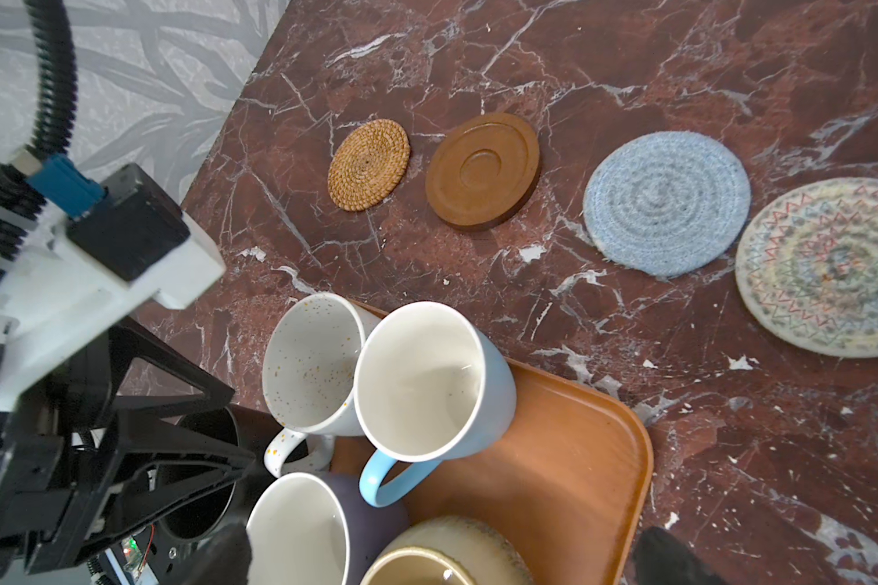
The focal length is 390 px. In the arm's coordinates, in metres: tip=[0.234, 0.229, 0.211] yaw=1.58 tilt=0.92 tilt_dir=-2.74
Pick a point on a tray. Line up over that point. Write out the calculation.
Tray: pixel (557, 487)
Going straight down, the gripper lands at: (565, 499)
Gap right in the image ≈ -0.004 m
Gap up in the image ≈ 0.007 m
Image right, in the arm's axes = (cos(yaw), sin(yaw)) = (cos(1.58), sin(1.58)) = (-0.009, 1.000)
Image up, in the arm's axes = (-sin(yaw), cos(yaw)) = (-1.000, -0.009)
Move = gap right · image right + gap up · image up = -0.004 · (-0.009, 1.000) + 0.007 · (-1.000, -0.009) = (-0.007, -0.004) m
New position = tip + move = (0.234, 0.229) + (-0.007, -0.004) = (0.227, 0.225) m
Distance to move = √((-0.007)² + (-0.004)²) = 0.008 m
Lined up to begin with (within 0.02 m)? 0.008 < 0.02, so yes
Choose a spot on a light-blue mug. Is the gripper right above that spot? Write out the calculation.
Light-blue mug: pixel (433, 376)
Going straight down, the gripper lands at: (565, 499)
Gap right in the image ≈ -0.067 m
Gap up in the image ≈ 0.073 m
Image right, in the arm's axes = (cos(yaw), sin(yaw)) = (cos(1.58), sin(1.58)) = (-0.009, 1.000)
Image up, in the arm's axes = (-sin(yaw), cos(yaw)) = (-1.000, -0.009)
Move = gap right · image right + gap up · image up = -0.067 · (-0.009, 1.000) + 0.073 · (-1.000, -0.009) = (-0.072, -0.068) m
New position = tip + move = (0.234, 0.229) + (-0.072, -0.068) = (0.162, 0.161) m
Distance to move = √((-0.072)² + (-0.068)²) = 0.099 m
Lined up (within 0.02 m)? 0.099 ≥ 0.02, so no
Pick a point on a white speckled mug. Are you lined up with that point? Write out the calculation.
White speckled mug: pixel (317, 339)
Going straight down, the gripper lands at: (565, 499)
Gap right in the image ≈ -0.169 m
Gap up in the image ≈ 0.110 m
Image right, in the arm's axes = (cos(yaw), sin(yaw)) = (cos(1.58), sin(1.58)) = (-0.009, 1.000)
Image up, in the arm's axes = (-sin(yaw), cos(yaw)) = (-1.000, -0.009)
Move = gap right · image right + gap up · image up = -0.169 · (-0.009, 1.000) + 0.110 · (-1.000, -0.009) = (-0.108, -0.170) m
New position = tip + move = (0.234, 0.229) + (-0.108, -0.170) = (0.126, 0.059) m
Distance to move = √((-0.108)² + (-0.170)²) = 0.201 m
Lined up (within 0.02 m)? 0.201 ≥ 0.02, so no
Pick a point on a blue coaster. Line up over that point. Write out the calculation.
Blue coaster: pixel (666, 198)
Going straight down, the gripper lands at: (565, 499)
Gap right in the image ≈ 0.094 m
Gap up in the image ≈ 0.189 m
Image right, in the arm's axes = (cos(yaw), sin(yaw)) = (cos(1.58), sin(1.58)) = (-0.009, 1.000)
Image up, in the arm's axes = (-sin(yaw), cos(yaw)) = (-1.000, -0.009)
Move = gap right · image right + gap up · image up = 0.094 · (-0.009, 1.000) + 0.189 · (-1.000, -0.009) = (-0.190, 0.092) m
New position = tip + move = (0.234, 0.229) + (-0.190, 0.092) = (0.044, 0.321) m
Distance to move = √((-0.190)² + 0.092²) = 0.211 m
Lined up to begin with (within 0.02 m)? 0.211 ≥ 0.02, so no
